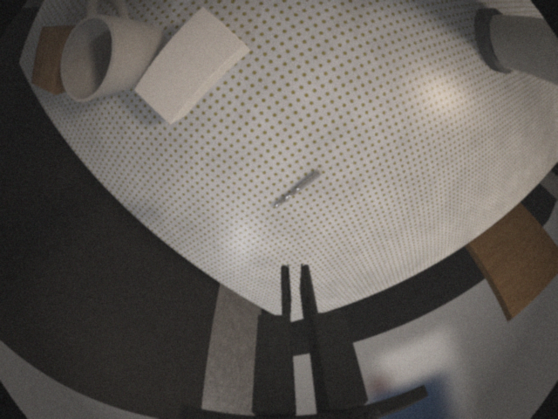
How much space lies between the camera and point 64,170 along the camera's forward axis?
34.9cm

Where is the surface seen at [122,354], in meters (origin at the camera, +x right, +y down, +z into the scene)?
(-0.390, 0.362, 0.305)

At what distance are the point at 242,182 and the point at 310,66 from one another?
139 mm

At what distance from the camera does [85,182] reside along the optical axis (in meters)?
0.414

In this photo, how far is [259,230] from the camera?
26.3 centimetres

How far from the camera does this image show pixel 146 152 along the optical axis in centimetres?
19.2

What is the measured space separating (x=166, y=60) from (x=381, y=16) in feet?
0.628

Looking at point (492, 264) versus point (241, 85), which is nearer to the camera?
point (241, 85)

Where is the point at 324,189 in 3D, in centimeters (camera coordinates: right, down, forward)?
(5.2, -2.2, 22.7)

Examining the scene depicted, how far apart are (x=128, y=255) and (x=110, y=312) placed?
18.5 cm

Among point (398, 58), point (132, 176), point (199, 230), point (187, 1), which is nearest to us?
point (187, 1)

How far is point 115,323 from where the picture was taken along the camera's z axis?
34.0cm

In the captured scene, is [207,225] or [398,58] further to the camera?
[207,225]

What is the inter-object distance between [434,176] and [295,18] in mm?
245

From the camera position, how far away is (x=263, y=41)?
0.436ft

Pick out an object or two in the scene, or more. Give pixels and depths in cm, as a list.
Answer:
- mug [124,53]: 7.9 cm
- block [190,65]: 11.6 cm

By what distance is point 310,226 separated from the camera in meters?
0.261

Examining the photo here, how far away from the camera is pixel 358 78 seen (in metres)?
0.151
